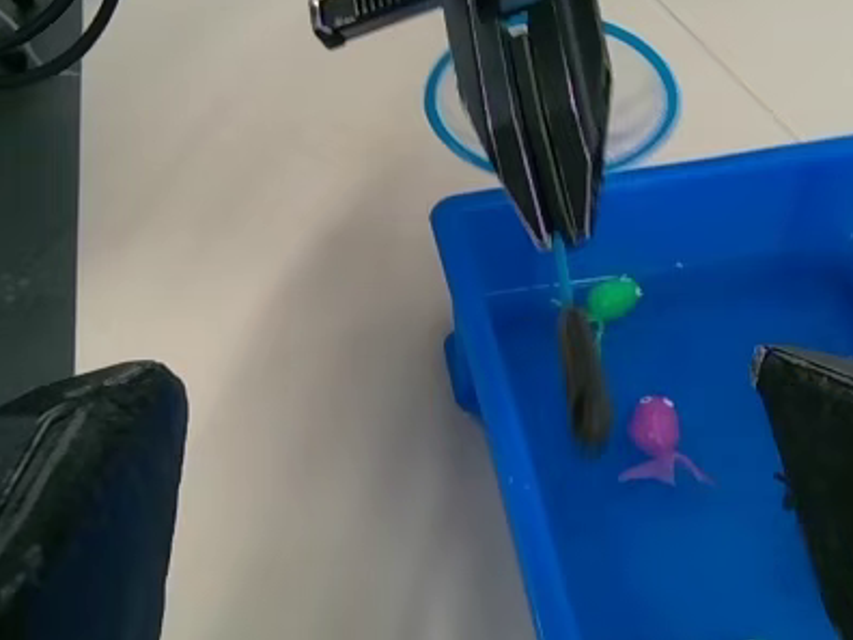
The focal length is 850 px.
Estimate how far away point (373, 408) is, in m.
0.343
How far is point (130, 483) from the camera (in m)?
0.074
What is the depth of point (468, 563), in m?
0.291
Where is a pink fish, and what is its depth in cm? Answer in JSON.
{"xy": [655, 414], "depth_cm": 30.0}
